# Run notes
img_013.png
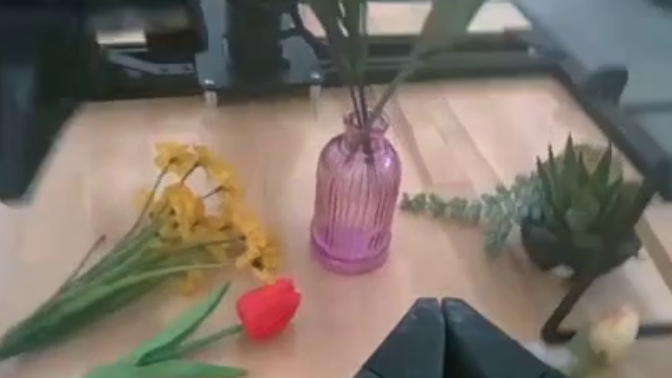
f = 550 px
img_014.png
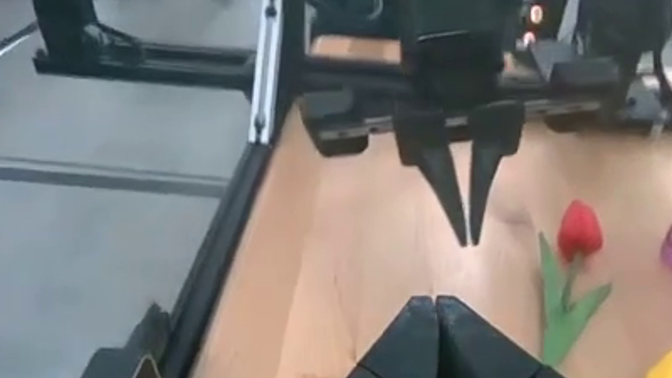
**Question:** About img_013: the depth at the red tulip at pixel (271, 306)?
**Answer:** 35.7 centimetres

